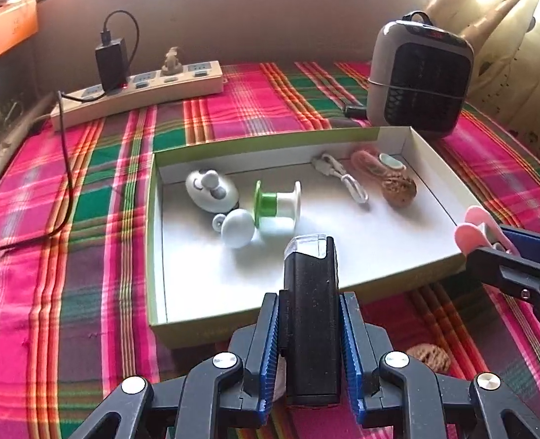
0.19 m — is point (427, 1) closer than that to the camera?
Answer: No.
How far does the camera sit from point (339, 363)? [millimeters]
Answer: Approximately 90 mm.
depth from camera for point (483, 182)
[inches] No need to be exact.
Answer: Roughly 11 in from the viewpoint.
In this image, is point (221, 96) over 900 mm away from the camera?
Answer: No.
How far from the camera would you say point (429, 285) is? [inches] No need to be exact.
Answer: 7 in or so.
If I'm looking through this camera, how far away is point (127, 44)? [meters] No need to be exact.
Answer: Depth: 0.44 m.
